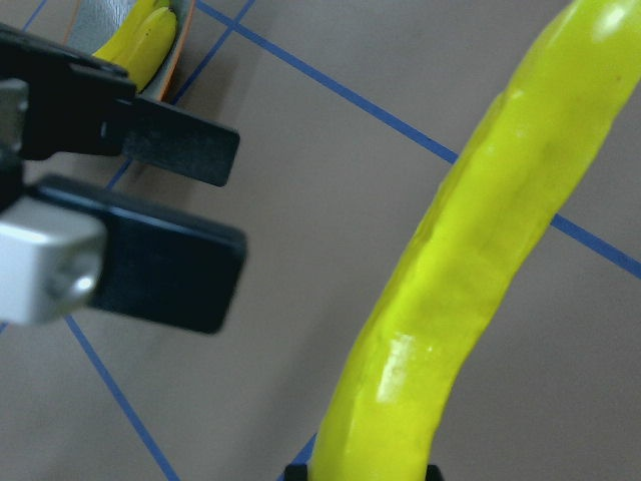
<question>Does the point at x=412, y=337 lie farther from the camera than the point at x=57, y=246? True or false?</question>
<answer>True.</answer>
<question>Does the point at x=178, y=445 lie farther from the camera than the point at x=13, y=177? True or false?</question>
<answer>True.</answer>
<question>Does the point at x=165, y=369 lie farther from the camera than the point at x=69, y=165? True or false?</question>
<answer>False.</answer>
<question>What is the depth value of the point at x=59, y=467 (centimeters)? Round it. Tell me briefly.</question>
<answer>About 50 cm from the camera.</answer>
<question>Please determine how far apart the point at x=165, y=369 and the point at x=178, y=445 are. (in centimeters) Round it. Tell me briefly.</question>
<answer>About 8 cm apart.</answer>
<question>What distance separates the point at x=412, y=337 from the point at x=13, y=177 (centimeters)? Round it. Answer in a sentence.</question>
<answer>They're about 11 cm apart.</answer>
